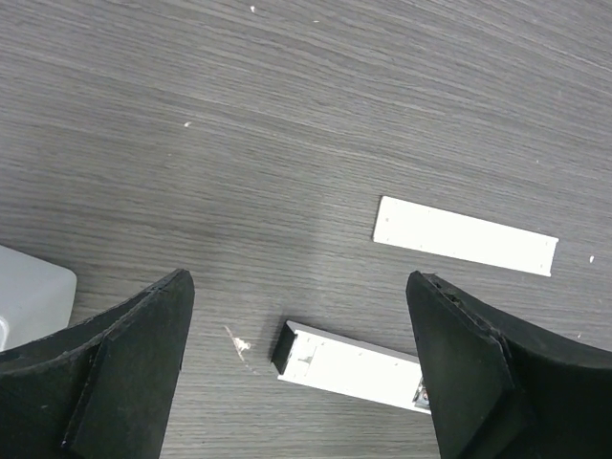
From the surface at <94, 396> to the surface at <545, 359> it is 82 millimeters.
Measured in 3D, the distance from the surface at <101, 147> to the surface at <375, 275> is 172 millimeters.
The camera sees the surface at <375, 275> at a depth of 263 millimeters.
